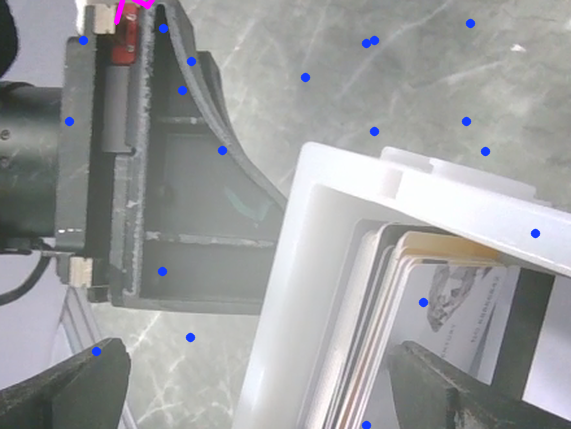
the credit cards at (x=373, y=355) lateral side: Right
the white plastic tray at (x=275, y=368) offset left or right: 0.2 centimeters to the right
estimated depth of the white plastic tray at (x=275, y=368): 15.2 centimeters
